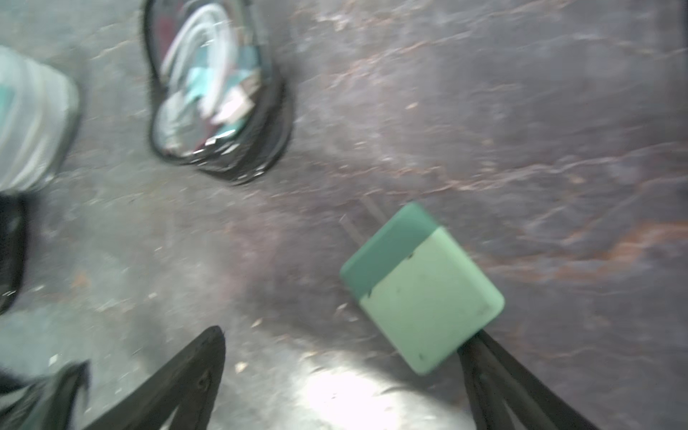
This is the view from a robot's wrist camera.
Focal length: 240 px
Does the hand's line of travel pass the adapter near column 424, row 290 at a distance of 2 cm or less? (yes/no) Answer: No.
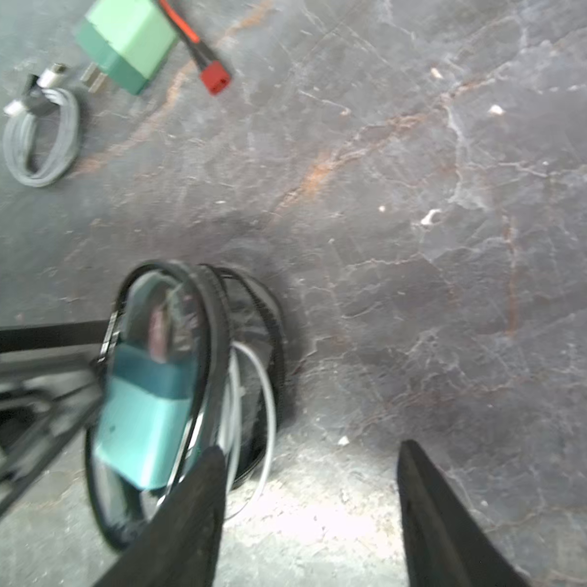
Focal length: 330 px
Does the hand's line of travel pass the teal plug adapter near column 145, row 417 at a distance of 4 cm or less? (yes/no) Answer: No.
